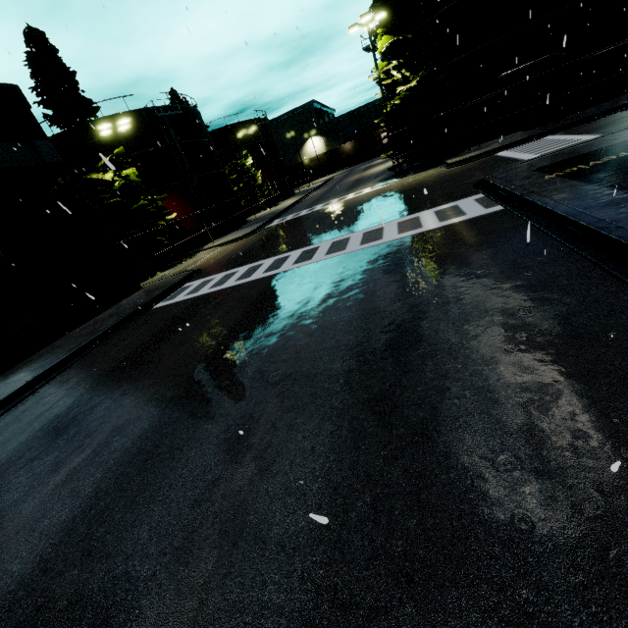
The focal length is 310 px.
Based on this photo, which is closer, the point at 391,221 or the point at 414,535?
the point at 414,535

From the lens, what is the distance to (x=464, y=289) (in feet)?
20.1

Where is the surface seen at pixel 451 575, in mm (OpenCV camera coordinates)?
(1059, 2009, 2412)

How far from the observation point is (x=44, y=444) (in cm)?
658

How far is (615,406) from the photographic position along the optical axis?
311 centimetres

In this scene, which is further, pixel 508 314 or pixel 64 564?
pixel 508 314

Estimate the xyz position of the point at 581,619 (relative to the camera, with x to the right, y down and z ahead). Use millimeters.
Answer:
(1703, 1947, 2000)

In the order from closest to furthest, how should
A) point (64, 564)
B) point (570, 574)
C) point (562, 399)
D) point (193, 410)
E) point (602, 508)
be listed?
point (570, 574), point (602, 508), point (562, 399), point (64, 564), point (193, 410)

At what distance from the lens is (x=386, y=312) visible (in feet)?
21.1

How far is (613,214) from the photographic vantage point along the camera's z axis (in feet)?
20.1

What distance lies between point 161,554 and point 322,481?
1.91 meters

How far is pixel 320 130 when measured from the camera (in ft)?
239

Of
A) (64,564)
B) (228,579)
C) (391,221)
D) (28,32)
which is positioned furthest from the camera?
(28,32)

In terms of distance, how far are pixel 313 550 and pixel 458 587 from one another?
124cm

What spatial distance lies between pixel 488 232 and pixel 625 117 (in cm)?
1448

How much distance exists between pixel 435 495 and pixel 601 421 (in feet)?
5.78

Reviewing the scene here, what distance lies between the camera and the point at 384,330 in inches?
231

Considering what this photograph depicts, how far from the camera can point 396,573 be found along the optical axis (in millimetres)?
2543

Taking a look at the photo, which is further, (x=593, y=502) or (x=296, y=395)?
(x=296, y=395)

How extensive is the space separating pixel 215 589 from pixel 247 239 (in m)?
23.2

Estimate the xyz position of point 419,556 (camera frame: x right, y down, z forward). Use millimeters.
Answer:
(869, 2002, 2588)

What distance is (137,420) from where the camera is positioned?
6098 millimetres

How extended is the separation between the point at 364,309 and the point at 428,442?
12.2 ft
